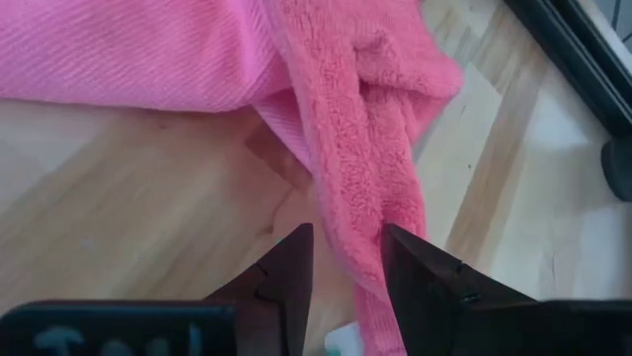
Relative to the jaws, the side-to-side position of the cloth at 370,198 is 12 mm to the right.
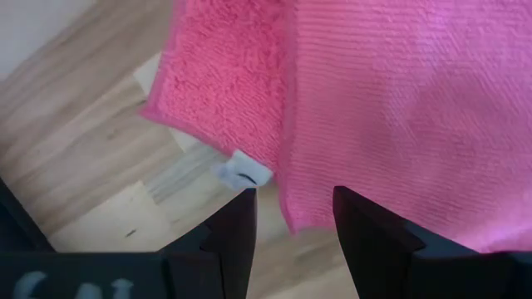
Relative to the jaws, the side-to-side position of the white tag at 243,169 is 22 mm to the left.
